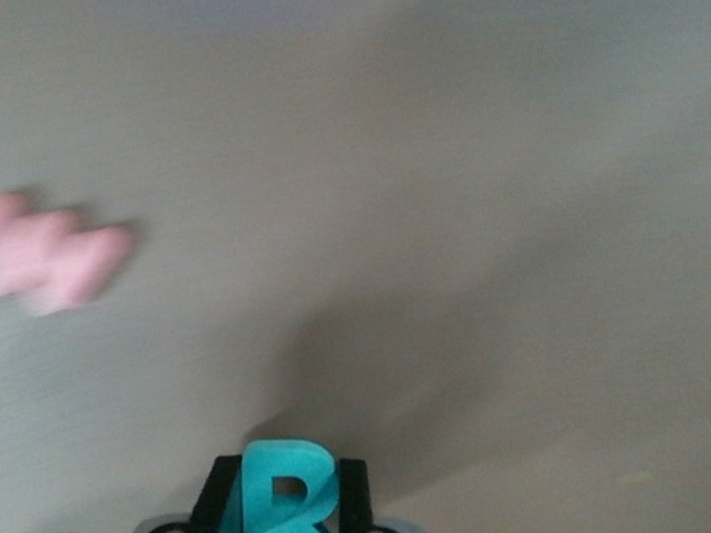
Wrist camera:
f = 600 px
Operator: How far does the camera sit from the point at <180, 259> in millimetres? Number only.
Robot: 154
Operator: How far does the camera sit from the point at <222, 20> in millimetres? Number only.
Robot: 146
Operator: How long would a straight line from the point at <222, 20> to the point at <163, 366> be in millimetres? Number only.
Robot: 91
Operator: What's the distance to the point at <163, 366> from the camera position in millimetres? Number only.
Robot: 158
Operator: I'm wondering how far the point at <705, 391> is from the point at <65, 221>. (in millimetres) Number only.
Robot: 177
